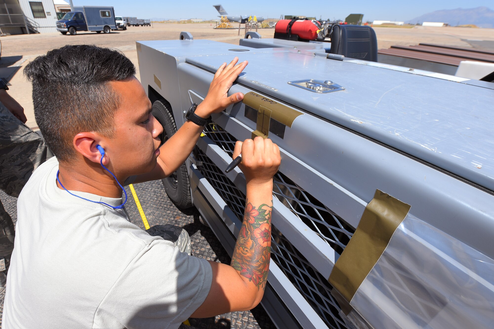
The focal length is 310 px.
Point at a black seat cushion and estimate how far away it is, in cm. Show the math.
Location: (354, 42)
Opposite edges: (330, 35), (377, 48)
Size in the image = sqrt((377 - 330)^2 + (48 - 35)^2) = 49 px
Real size ≈ 42.0 cm
Distance from the camera = focal length * real size / size in the image = 310 * 42.0 / 49 = 265.7 cm
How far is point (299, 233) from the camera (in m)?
1.022
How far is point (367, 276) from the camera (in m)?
0.842
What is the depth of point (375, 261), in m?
0.815
